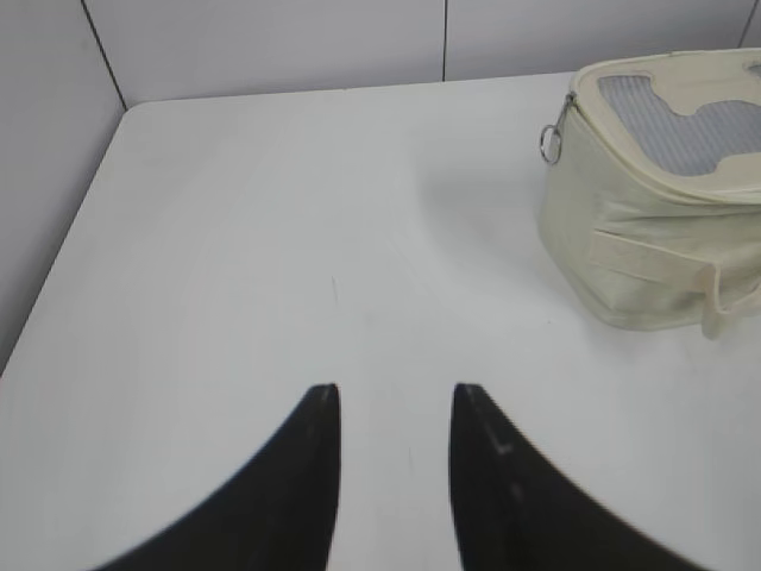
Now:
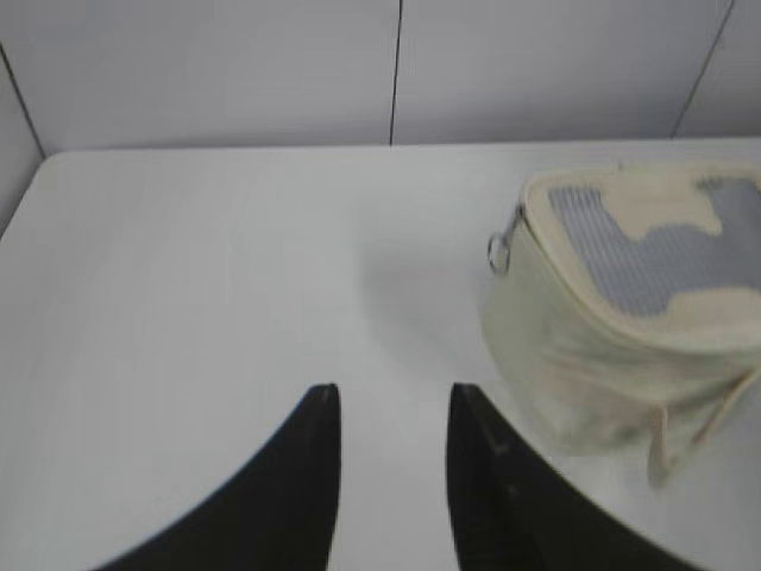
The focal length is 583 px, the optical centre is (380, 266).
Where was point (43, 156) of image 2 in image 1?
[125, 108]
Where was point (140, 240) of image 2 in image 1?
[217, 171]
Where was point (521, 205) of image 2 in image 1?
[571, 93]
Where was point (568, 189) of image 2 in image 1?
[618, 77]
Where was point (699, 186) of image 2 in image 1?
[751, 68]
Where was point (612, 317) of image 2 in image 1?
[662, 176]
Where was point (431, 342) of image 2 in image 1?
[488, 244]
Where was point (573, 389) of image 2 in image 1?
[627, 260]
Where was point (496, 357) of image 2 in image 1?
[552, 253]
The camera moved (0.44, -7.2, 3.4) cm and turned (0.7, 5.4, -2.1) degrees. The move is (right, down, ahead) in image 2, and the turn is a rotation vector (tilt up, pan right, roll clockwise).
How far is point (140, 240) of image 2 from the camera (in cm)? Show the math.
Same point in image 1: (217, 171)
Lens distortion: small
Corrected for the turn = (217, 171) rotated by (-0.7, -5.4, 2.1) degrees = (160, 168)
Disparity in y = 168 − 240 = -72 px
Pixels from centre = 168 − 266 = -98 px
Depth = (focal length × move down − pixels from centre × move ahead) / disparity = (583 × (-7.2) − (-98) × 3.4) / (-72) = (-4197.6 − (-333.2)) / (-72) = -3864.4 / (-72) = 53.7 cm
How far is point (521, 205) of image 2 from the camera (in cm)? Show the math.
Same point in image 1: (571, 93)
Lens distortion: small
Corrected for the turn = (571, 93) rotated by (-0.7, -5.4, 2.1) degrees = (517, 111)
Disparity in y = 111 − 205 = -94 px
Pixels from centre = 111 − 266 = -155 px
Depth = (focal length × move down − pixels from centre × move ahead) / disparity = (583 × (-7.2) − (-155) × 3.4) / (-94) = (-4197.6 − (-527)) / (-94) = -3670.6 / (-94) = 39.0 cm
